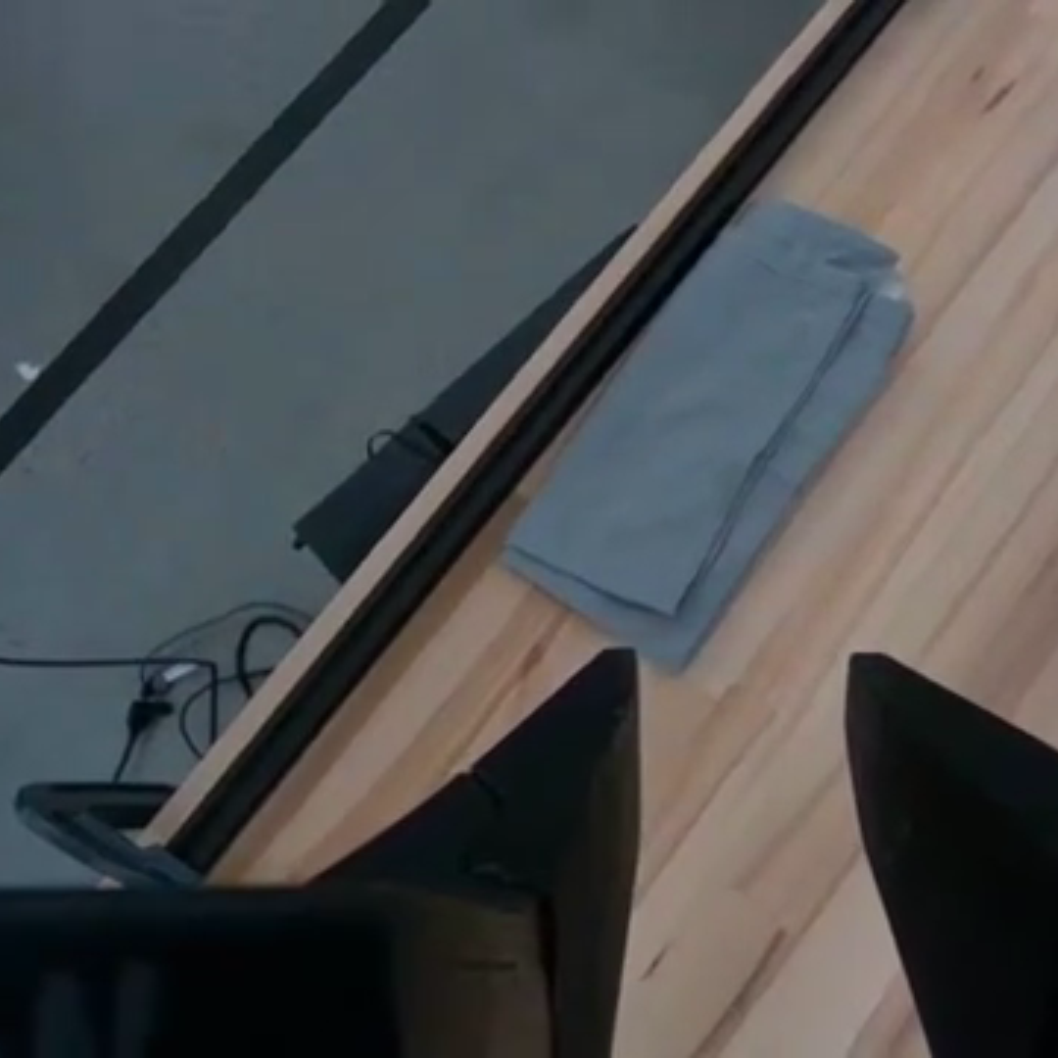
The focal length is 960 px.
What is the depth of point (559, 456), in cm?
51.4
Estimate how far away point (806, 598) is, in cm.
48.7
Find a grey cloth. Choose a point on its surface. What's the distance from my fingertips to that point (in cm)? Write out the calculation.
Where the fingertips would meet: at (744, 704), depth ≈ 11.0 cm
Grey cloth: at (745, 386), depth ≈ 50.6 cm
Forward = object depth − fingertip depth = 50.6 − 11.0 = 39.6 cm
Right of the fingertips ≈ 3.7 cm
Down from the fingertips ≈ -9.9 cm
Total distance = √(forward² + right² + down²) = √(39.6² + 3.7² + (-9.9)²) = 41.0 cm
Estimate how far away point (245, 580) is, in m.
1.411
